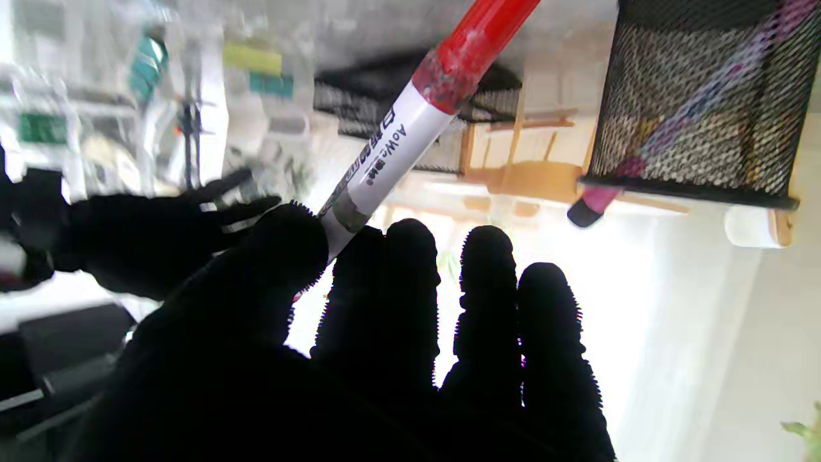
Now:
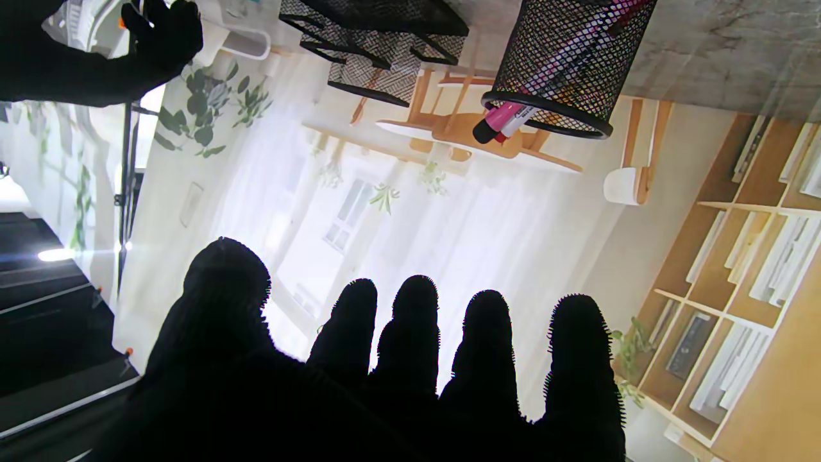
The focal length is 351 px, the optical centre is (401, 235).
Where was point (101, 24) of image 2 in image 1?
[162, 134]
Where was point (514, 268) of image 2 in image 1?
[622, 340]
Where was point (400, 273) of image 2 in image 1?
hidden
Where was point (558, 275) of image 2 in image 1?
[688, 346]
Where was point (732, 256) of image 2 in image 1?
out of view
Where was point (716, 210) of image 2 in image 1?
out of view
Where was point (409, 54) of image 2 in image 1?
[457, 121]
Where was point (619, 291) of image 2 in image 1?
[786, 365]
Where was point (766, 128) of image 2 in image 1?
out of view
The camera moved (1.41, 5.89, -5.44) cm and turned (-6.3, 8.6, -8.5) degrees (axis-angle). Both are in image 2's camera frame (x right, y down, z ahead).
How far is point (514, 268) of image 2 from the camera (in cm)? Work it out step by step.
In image 1: (622, 340)
Lens distortion: small
Corrected for the turn = (622, 340) rotated by (6.3, -8.6, 8.5) degrees = (536, 318)
Shift in y = 318 - 268 = 50 px
Pixels from centre = 318 - 235 = 83 px
Depth = (focal length * move down - pixels from centre * move ahead) / shift = (351 * 5.89 - 83 * (-5.44)) / 50 = (2067.39 - (-451.52)) / 50 = 2518.91 / 50 = 50.4 cm
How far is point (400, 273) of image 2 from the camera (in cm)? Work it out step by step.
In image 1: hidden, so can't triangulate
Depth by eye ≈ 60.8 cm
